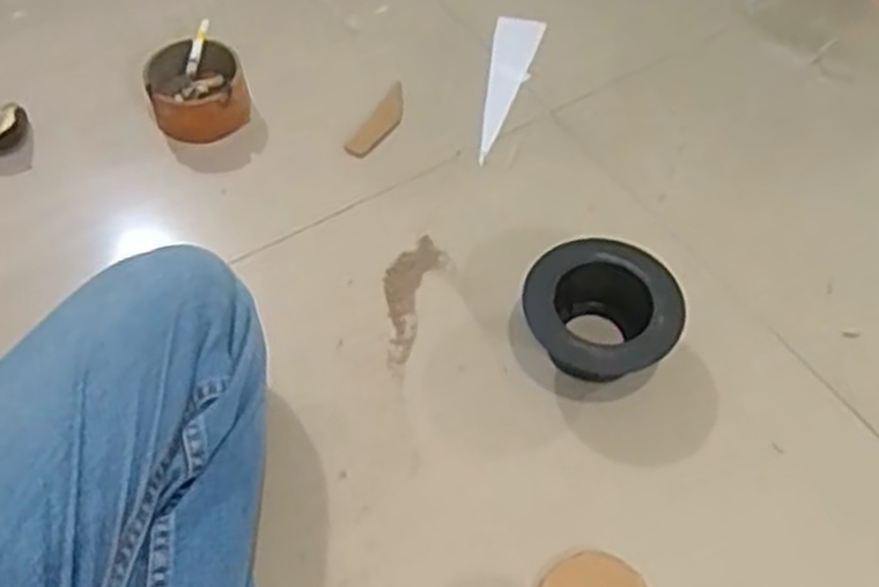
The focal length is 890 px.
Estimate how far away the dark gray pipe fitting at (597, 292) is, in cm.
62.9
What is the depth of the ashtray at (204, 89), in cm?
77.3
